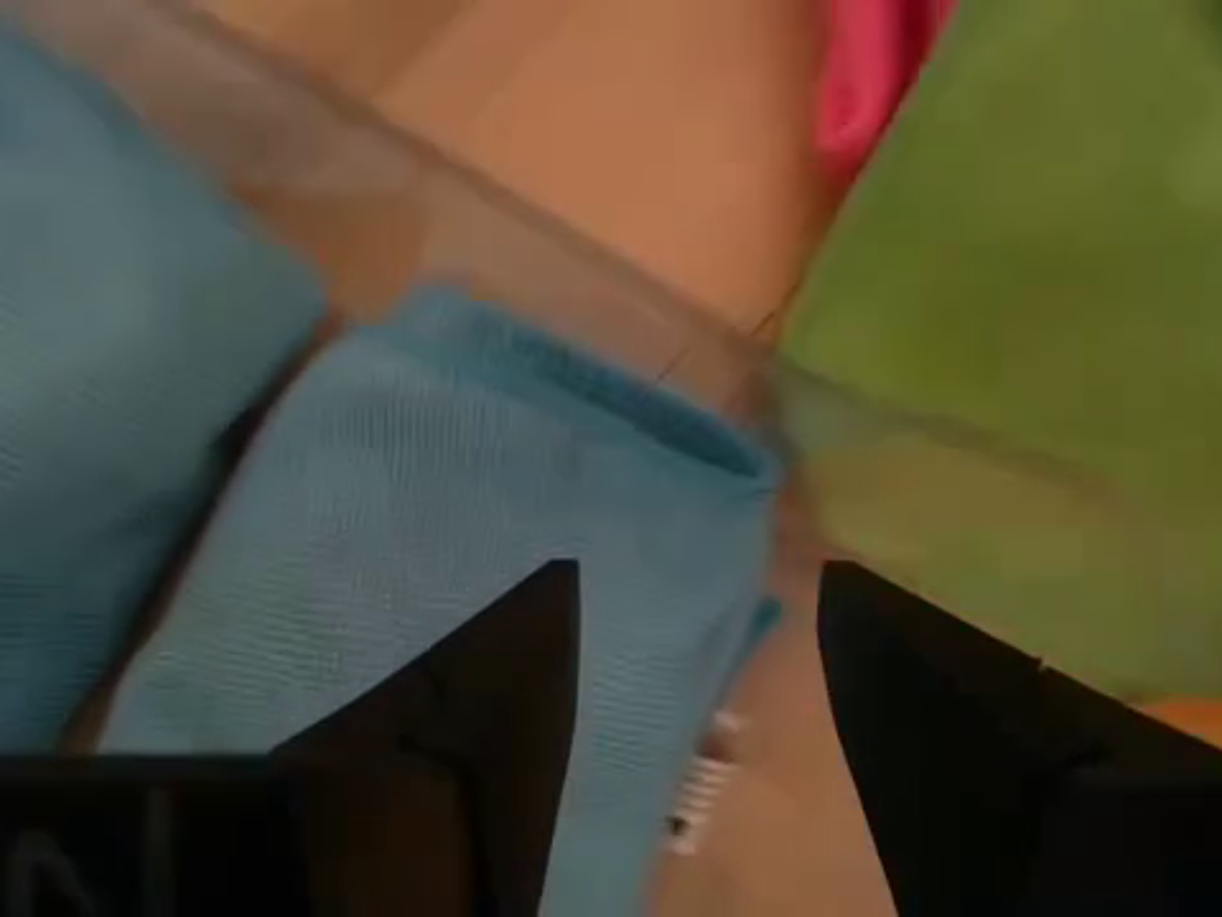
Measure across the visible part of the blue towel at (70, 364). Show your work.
Real size ~ 11.4 cm
Edges: (70, 72), (70, 711)
Apparent size = 711 - 72 = 639 px
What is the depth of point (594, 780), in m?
0.150
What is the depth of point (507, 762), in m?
0.067
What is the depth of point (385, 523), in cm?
14.9
